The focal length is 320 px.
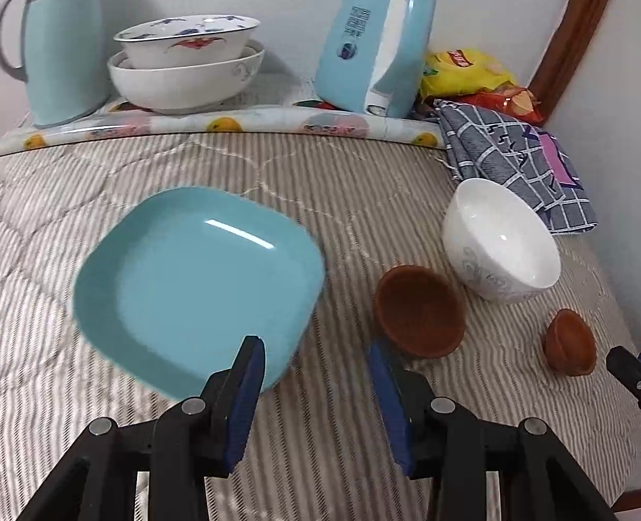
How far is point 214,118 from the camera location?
301 millimetres

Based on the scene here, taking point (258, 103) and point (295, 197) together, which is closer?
point (295, 197)

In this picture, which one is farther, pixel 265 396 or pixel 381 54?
pixel 381 54

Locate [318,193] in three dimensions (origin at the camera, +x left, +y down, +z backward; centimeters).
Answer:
(0.2, -6.2, -29.2)

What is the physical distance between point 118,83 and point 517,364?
0.48m

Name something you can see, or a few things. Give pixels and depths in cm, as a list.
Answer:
- square turquoise plastic plate [199, 282]: 20.1 cm

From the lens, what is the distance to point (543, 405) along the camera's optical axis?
210 mm

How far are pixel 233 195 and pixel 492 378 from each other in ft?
0.80

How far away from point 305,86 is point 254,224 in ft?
1.02

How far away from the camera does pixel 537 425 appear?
0.06 meters

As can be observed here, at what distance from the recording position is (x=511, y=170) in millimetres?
298

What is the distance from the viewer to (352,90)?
0.36 m

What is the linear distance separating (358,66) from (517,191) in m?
0.23

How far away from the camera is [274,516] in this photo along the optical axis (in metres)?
0.14

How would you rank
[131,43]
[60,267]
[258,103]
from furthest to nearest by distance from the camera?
[258,103] > [131,43] > [60,267]

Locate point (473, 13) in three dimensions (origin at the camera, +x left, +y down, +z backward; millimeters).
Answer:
(-268, -432, -387)

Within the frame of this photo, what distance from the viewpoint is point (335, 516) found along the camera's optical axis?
5.70 inches

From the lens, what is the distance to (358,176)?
32.1cm
